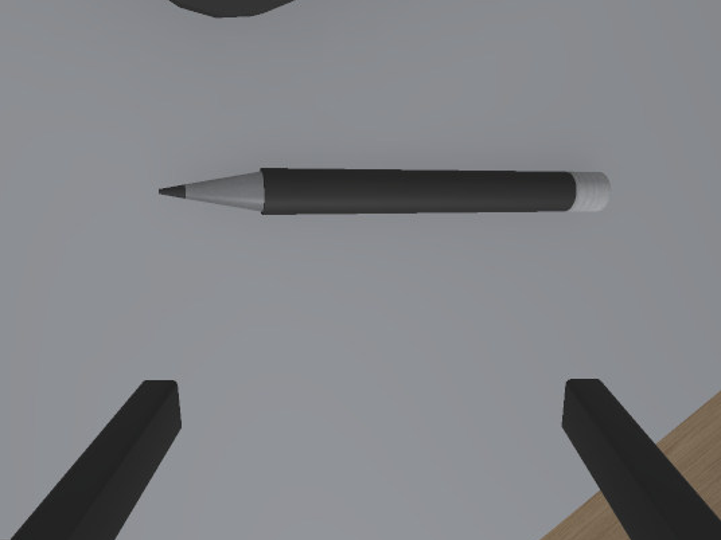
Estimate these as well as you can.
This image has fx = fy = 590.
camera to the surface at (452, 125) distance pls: about 16.2 cm
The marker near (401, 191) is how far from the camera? about 15.2 cm
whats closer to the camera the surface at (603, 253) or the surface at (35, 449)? the surface at (35, 449)
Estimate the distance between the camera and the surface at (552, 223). about 18.3 cm
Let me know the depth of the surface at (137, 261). about 15.1 cm
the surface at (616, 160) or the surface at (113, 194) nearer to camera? the surface at (113, 194)
